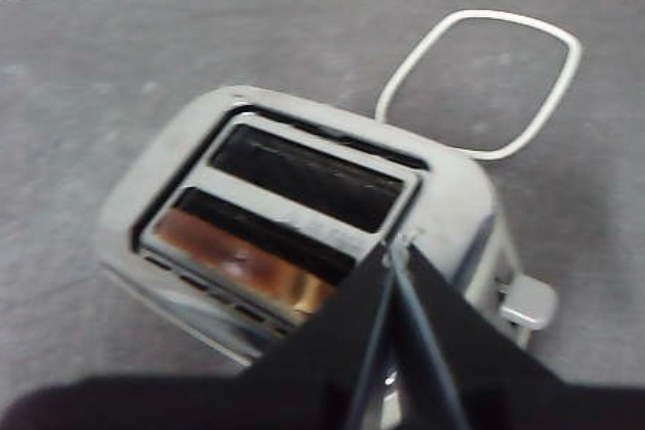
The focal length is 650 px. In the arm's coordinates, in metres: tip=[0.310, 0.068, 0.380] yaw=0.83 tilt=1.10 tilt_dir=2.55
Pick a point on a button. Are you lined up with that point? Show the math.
Button: pixel (527, 299)
Going straight down, the gripper lands: below the image
Offset right in the image ≈ 0.007 m
Offset up in the image ≈ 0.100 m
Image right, in the arm's axes = (cos(yaw), sin(yaw)) = (cos(0.83), sin(0.83)) = (0.675, 0.738)
Image up, in the arm's axes = (-sin(yaw), cos(yaw)) = (-0.738, 0.675)
Move = offset right × image right + offset up × image up = 0.007 × (0.675, 0.738) + 0.100 × (-0.738, 0.675) = (-0.069, 0.073) m
New position = tip + move = (0.310, 0.068) + (-0.069, 0.073) = (0.241, 0.141) m
Distance to move = √((-0.069)² + 0.073²) = 0.100 m
Lined up (within 0.02 m)? 0.100 ≥ 0.02, so no
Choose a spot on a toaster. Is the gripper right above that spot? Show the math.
Toaster: pixel (302, 220)
Going straight down, the gripper lands: below the image
Offset right in the image ≈ -0.111 m
Offset up in the image ≈ 0.136 m
Image right, in the arm's axes = (cos(yaw), sin(yaw)) = (cos(0.83), sin(0.83)) = (0.675, 0.738)
Image up, in the arm's axes = (-sin(yaw), cos(yaw)) = (-0.738, 0.675)
Move = offset right × image right + offset up × image up = -0.111 × (0.675, 0.738) + 0.136 × (-0.738, 0.675) = (-0.175, 0.010) m
New position = tip + move = (0.310, 0.068) + (-0.175, 0.010) = (0.135, 0.078) m
Distance to move = √((-0.175)² + 0.010²) = 0.175 m
Lined up (within 0.02 m)? 0.175 ≥ 0.02, so no
